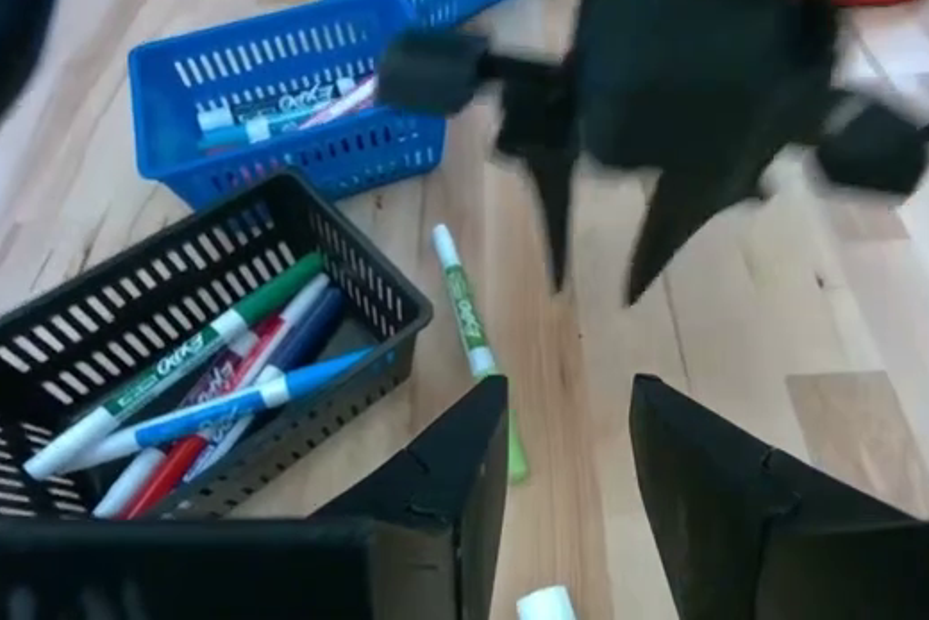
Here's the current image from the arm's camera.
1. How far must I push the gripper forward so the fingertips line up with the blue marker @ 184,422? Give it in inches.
approx. 4.0 inches
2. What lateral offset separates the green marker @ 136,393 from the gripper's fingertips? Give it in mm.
left by 165 millimetres
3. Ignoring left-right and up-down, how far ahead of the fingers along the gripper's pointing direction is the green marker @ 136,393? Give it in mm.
approx. 107 millimetres
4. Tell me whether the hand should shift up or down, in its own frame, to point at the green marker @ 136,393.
down
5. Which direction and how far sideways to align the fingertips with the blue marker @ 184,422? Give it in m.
left by 0.143 metres
